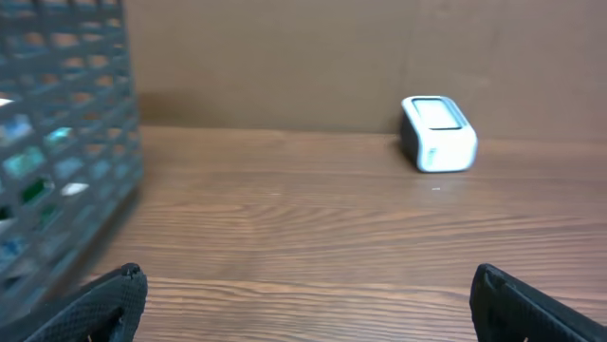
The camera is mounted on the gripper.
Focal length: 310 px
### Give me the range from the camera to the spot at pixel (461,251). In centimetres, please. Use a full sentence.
The range from the camera to the spot at pixel (461,251) is 34.2 cm.

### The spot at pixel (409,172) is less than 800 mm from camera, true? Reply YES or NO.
YES

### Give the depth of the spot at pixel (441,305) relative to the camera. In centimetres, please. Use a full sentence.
The range from the camera to the spot at pixel (441,305) is 28.4 cm.

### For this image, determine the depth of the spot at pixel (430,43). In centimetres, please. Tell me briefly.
The depth of the spot at pixel (430,43) is 53.4 cm.

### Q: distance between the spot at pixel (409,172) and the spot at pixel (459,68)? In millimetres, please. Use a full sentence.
The 3D distance between the spot at pixel (409,172) and the spot at pixel (459,68) comes to 228 mm.

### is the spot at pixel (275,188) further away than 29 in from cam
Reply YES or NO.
NO

